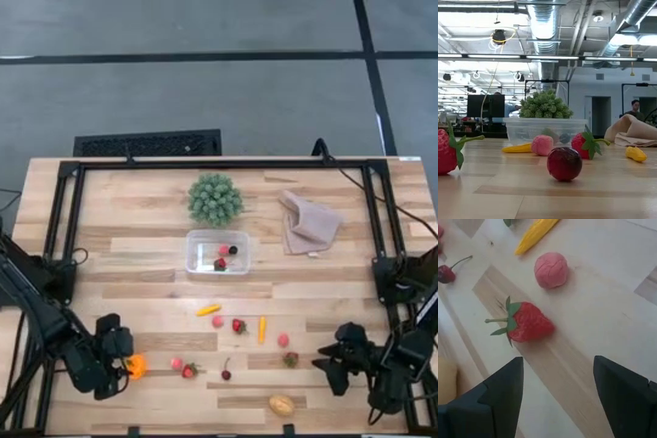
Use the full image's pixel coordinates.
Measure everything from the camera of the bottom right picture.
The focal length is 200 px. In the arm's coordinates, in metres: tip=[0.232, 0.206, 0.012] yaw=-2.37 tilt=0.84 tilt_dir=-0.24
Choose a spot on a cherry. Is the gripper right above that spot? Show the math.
Cherry: pixel (445, 274)
Where the gripper would land: (580, 369)
Offset right in the picture ≈ -0.167 m
Offset up in the picture ≈ 0.130 m
Picture right, in the arm's axes = (cos(yaw), sin(yaw)) = (cos(-2.37), sin(-2.37)) = (-0.717, -0.697)
Picture up, in the arm's axes = (-sin(yaw), cos(yaw)) = (0.697, -0.717)
Move = offset right * picture right + offset up * picture up = -0.167 * (-0.717, -0.697) + 0.130 * (0.697, -0.717) = (0.210, 0.023) m
Goal = tip + move = (0.232, 0.206) + (0.210, 0.023) = (0.442, 0.229) m
Distance to move = sqrt(0.210^2 + 0.023^2) = 0.211 m
Lined up (within 0.02 m)? 0.211 >= 0.02, so no
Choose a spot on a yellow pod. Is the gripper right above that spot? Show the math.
Yellow pod: pixel (535, 233)
Where the gripper would land: (580, 369)
Offset right in the picture ≈ -0.034 m
Offset up in the picture ≈ 0.131 m
Picture right, in the arm's axes = (cos(yaw), sin(yaw)) = (cos(-2.37), sin(-2.37)) = (-0.717, -0.697)
Picture up, in the arm's axes = (-sin(yaw), cos(yaw)) = (0.697, -0.717)
Move = offset right * picture right + offset up * picture up = -0.034 * (-0.717, -0.697) + 0.131 * (0.697, -0.717) = (0.116, -0.070) m
Goal = tip + move = (0.232, 0.206) + (0.116, -0.070) = (0.348, 0.136) m
Distance to move = sqrt(0.116^2 + (-0.070)^2) = 0.135 m
Lined up (within 0.02 m)? 0.135 >= 0.02, so no
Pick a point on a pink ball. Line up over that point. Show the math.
Pink ball: pixel (550, 270)
Where the gripper would land: (580, 369)
Offset right in the picture ≈ -0.012 m
Offset up in the picture ≈ 0.074 m
Picture right, in the arm's axes = (cos(yaw), sin(yaw)) = (cos(-2.37), sin(-2.37)) = (-0.717, -0.697)
Picture up, in the arm's axes = (-sin(yaw), cos(yaw)) = (0.697, -0.717)
Move = offset right * picture right + offset up * picture up = -0.012 * (-0.717, -0.697) + 0.074 * (0.697, -0.717) = (0.060, -0.045) m
Goal = tip + move = (0.232, 0.206) + (0.060, -0.045) = (0.292, 0.161) m
Distance to move = sqrt(0.060^2 + (-0.045)^2) = 0.075 m
Lined up to begin with (within 0.02 m)? 0.075 >= 0.02, so no
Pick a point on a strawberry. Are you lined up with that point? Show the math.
Strawberry: pixel (527, 323)
Where the gripper would land: (580, 369)
Offset right in the picture ≈ -0.029 m
Offset up in the picture ≈ 0.033 m
Picture right, in the arm's axes = (cos(yaw), sin(yaw)) = (cos(-2.37), sin(-2.37)) = (-0.717, -0.697)
Picture up, in the arm's axes = (-sin(yaw), cos(yaw)) = (0.697, -0.717)
Move = offset right * picture right + offset up * picture up = -0.029 * (-0.717, -0.697) + 0.033 * (0.697, -0.717) = (0.044, -0.003) m
Goal = tip + move = (0.232, 0.206) + (0.044, -0.003) = (0.276, 0.203) m
Distance to move = sqrt(0.044^2 + (-0.003)^2) = 0.044 m
Lined up (within 0.02 m)? 0.044 >= 0.02, so no
